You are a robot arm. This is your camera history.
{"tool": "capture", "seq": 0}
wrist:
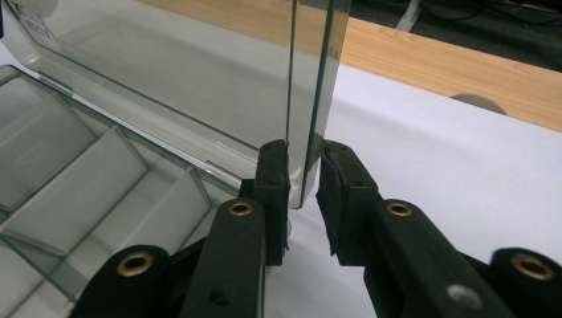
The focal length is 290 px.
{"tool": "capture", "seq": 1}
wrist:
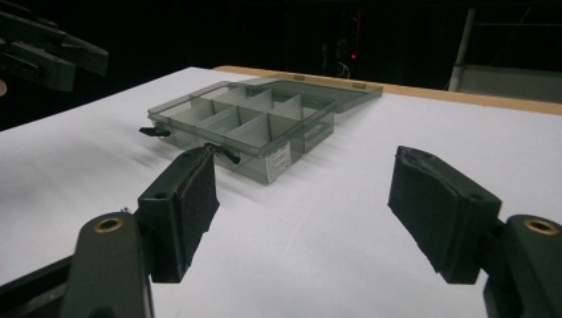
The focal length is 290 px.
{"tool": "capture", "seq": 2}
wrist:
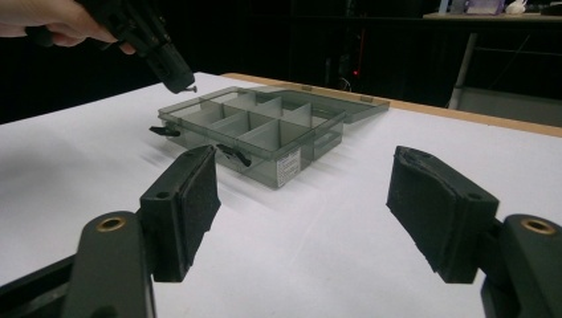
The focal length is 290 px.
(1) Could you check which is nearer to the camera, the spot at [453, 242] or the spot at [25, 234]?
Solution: the spot at [453, 242]
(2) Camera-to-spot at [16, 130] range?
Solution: 43.2 cm
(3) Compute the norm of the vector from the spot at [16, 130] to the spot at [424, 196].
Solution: 56.3 cm
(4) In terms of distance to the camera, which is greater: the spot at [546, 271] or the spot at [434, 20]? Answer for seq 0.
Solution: the spot at [434, 20]
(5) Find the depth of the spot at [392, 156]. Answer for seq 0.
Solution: 17.9 cm
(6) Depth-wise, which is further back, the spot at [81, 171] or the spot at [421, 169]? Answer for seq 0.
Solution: the spot at [421, 169]
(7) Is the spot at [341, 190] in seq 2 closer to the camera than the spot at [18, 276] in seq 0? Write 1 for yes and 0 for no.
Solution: 0
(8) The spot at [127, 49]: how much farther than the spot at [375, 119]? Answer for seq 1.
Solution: 64.5 cm
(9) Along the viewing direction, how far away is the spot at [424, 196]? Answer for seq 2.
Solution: 8.6 cm
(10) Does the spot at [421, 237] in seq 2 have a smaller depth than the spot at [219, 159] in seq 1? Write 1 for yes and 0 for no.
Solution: 1
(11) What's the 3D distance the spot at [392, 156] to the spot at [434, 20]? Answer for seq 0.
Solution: 160.5 cm
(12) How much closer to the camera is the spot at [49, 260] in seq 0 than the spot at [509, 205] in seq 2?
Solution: 10.5 cm
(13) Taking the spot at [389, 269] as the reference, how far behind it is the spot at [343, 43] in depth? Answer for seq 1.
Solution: 178.8 cm
